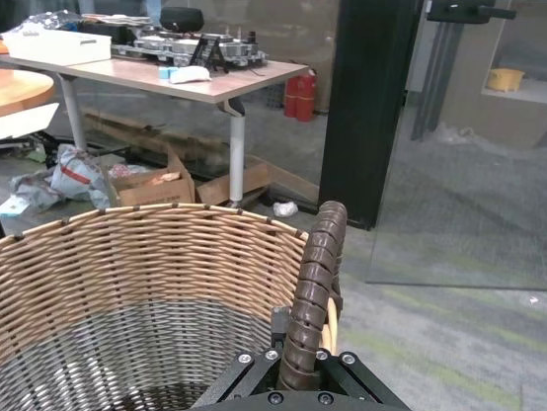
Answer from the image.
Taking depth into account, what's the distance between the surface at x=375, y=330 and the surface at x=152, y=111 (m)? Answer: Around 1.83 m.
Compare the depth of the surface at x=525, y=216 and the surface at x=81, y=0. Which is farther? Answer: My answer is the surface at x=81, y=0.
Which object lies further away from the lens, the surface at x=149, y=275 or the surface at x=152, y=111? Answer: The surface at x=152, y=111 is more distant.
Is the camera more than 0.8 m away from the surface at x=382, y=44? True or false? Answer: true
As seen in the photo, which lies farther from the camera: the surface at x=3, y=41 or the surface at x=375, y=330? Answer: The surface at x=3, y=41 is deeper.
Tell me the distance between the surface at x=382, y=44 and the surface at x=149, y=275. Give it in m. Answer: Close to 1.41 m.
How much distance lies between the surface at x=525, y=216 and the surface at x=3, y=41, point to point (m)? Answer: Straight line: 2.15 m.
